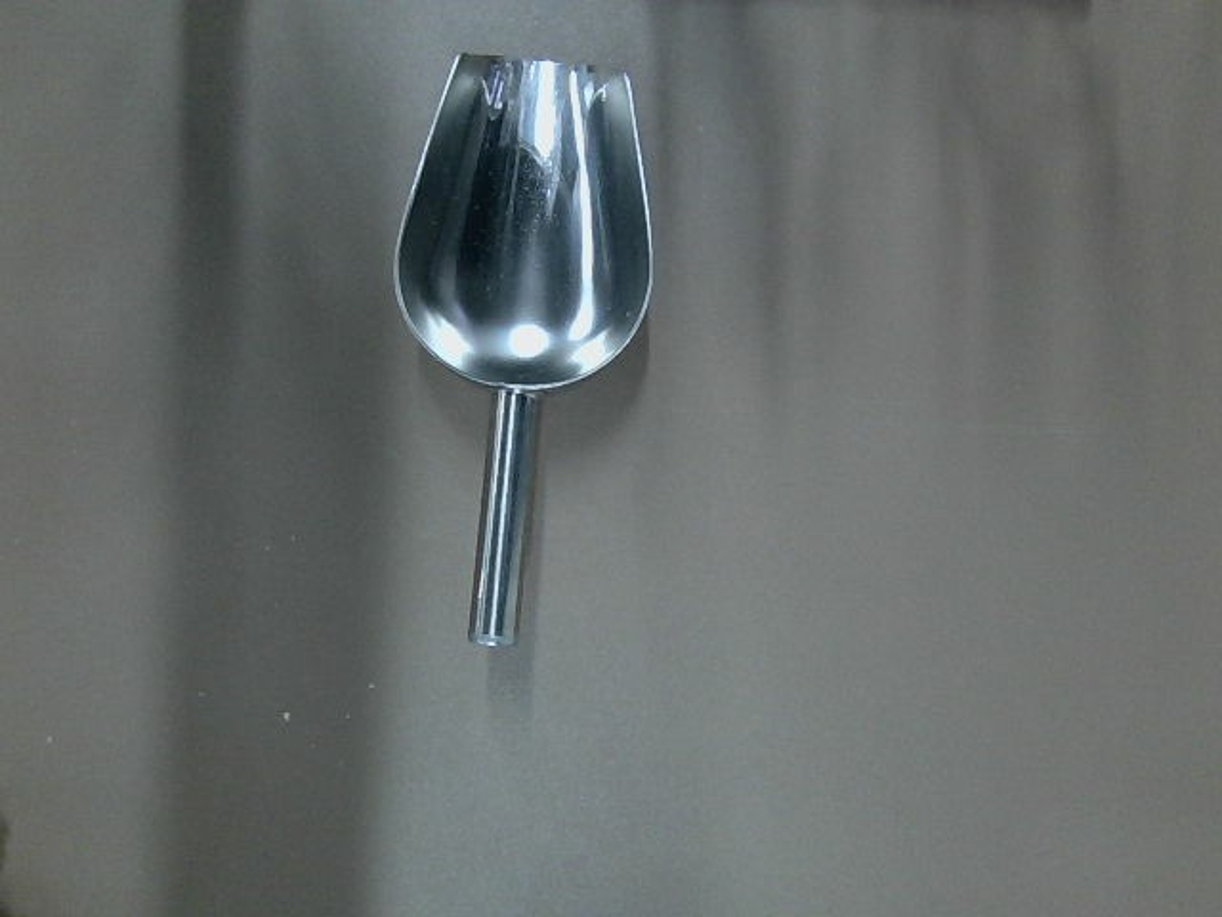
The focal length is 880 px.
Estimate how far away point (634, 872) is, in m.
0.380
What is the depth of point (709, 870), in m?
0.381
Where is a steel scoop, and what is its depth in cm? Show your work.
Pixel: (522, 251)
Endpoints: (492, 646), (541, 60)
Size in the image = √((541 - 492)² + (646 - 60)²) = 588 px
Real size ≈ 23.5 cm
Distance from the camera = focal length × real size / size in the image = 880 × 23.5 / 588 = 35.2 cm
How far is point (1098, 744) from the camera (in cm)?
39.1
